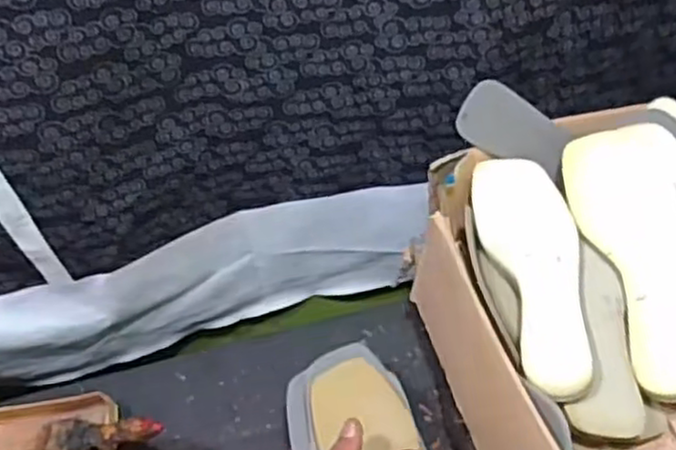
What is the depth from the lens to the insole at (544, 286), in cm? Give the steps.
Edges: (501, 158), (583, 396)
Physical size parallel to the image plane ≈ 20.9 cm
Size in pixels = sqrt((583 - 501)^2 + (396 - 158)^2) = 252 px
Focal length ≈ 710 px
Distance = focal length * physical size / size in pixels = 710 * 20.9 / 252 = 58.9 cm
